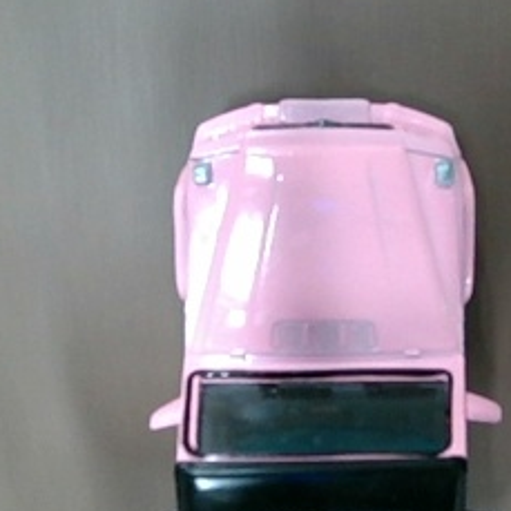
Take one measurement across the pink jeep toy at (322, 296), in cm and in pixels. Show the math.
Physical size ≈ 5.8 cm
Endpoints: (319, 101), (325, 456)
Apparent size = √((325 − 319)² + (456 − 101)²) = 355 px
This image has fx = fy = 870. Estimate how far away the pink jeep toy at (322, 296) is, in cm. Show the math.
Depth = focal length × physical size ÷ apparent size = 870 × 5.8 ÷ 355 = 14.2 cm
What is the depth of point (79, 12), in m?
0.155
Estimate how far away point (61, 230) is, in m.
0.163
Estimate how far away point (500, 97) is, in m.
0.160
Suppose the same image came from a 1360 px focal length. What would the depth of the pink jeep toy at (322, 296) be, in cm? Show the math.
Depth = focal length × physical size ÷ apparent size = 1360 × 5.8 ÷ 355 = 22.2 cm
